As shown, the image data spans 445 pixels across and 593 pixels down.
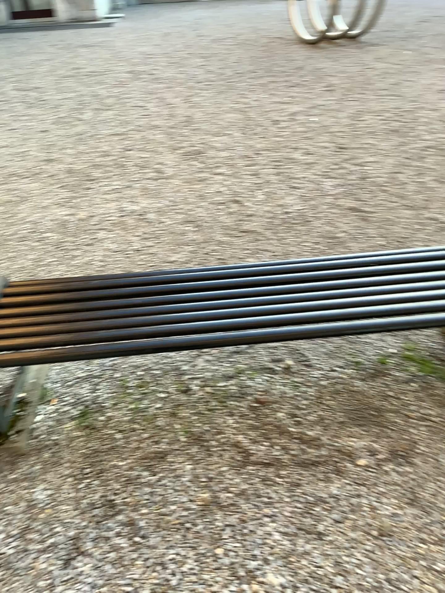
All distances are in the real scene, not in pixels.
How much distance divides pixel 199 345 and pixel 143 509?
0.59 metres

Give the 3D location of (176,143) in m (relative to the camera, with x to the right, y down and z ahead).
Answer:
(-0.46, -1.48, 4.95)

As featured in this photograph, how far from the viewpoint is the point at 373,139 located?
486 centimetres

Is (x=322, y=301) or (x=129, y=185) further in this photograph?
(x=129, y=185)

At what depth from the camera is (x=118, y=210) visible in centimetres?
370

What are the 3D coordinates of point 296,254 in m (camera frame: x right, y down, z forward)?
(0.47, -0.22, 3.08)

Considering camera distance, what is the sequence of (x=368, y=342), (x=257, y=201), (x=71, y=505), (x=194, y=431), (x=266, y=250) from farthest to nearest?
(x=257, y=201) > (x=266, y=250) > (x=368, y=342) > (x=194, y=431) > (x=71, y=505)

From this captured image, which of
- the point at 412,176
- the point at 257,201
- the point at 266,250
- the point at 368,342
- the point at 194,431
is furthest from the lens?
the point at 412,176

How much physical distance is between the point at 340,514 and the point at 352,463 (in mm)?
218

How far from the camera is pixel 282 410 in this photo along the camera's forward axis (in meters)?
2.00

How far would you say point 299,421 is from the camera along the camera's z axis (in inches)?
76.6

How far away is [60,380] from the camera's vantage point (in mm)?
2162

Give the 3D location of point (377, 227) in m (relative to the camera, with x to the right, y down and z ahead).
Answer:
(1.06, -0.43, 3.33)

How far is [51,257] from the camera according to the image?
3.14m

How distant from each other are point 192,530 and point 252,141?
160 inches

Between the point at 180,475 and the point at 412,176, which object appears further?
the point at 412,176

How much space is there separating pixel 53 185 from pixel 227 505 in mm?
3347

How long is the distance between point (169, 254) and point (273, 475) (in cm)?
171

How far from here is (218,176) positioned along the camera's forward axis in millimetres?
4199

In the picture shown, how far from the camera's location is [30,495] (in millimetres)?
1726

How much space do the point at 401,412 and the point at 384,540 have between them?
569 mm

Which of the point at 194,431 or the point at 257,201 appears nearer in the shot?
the point at 194,431

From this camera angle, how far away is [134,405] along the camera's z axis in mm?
2061
